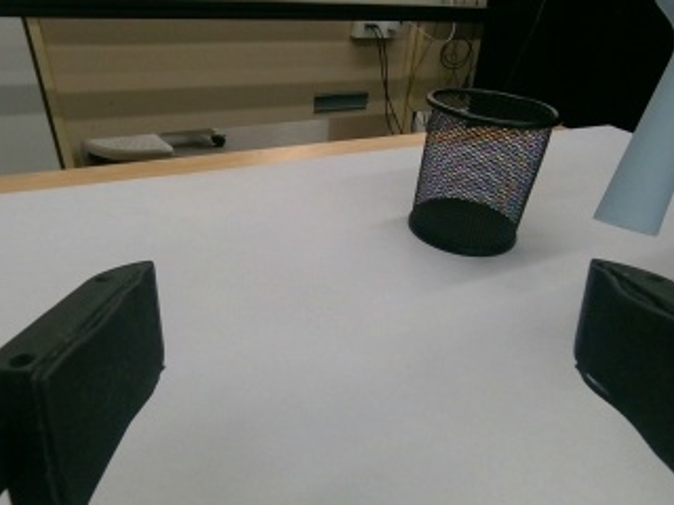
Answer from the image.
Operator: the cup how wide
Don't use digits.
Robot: Seventy-five millimetres
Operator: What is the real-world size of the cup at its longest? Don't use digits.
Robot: One hundred twenty-six millimetres
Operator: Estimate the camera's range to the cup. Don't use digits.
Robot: Two hundred seventy-six millimetres
